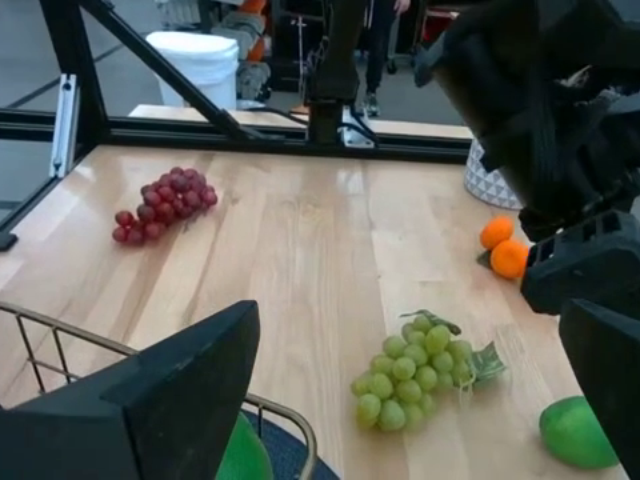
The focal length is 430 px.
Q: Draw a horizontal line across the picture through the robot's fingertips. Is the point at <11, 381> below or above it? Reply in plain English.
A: The point at <11, 381> appears below the robot's fingertips in the picture.
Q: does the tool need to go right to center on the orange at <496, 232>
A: Yes
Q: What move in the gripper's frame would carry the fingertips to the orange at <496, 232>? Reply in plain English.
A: Measured from the fingertips in the gripper frame, the orange at <496, 232> lies 0.143 meters right, 0.114 meters down and 0.391 meters forward.
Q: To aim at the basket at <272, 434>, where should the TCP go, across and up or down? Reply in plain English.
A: The planar move that aligns the end effector with the basket at <272, 434> is 0.083 meters left and 0.194 meters down.
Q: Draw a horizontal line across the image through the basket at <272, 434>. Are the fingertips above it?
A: Yes.
